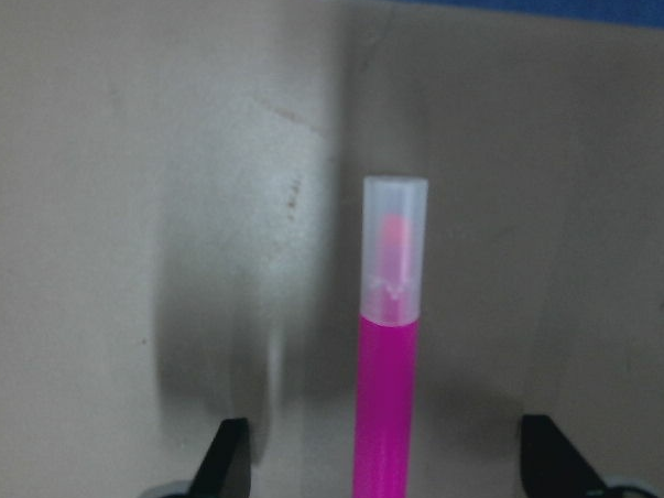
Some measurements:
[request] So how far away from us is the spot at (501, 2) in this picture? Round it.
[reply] 12 centimetres.
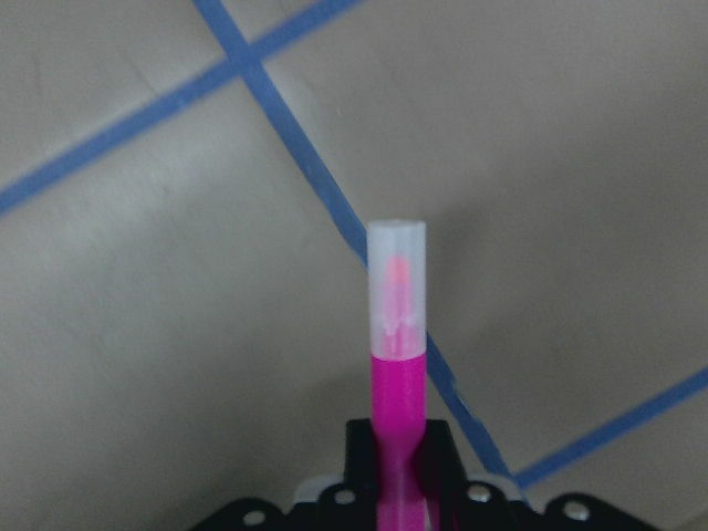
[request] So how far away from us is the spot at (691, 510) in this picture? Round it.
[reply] 25 centimetres.
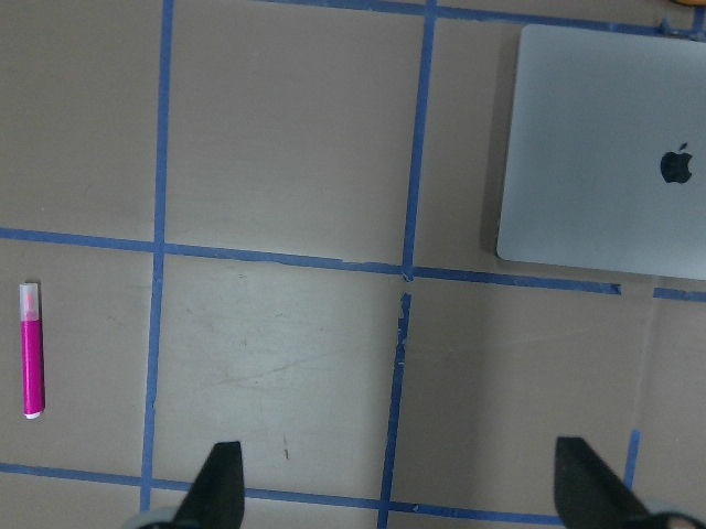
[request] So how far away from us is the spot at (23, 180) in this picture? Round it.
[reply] 49 centimetres.
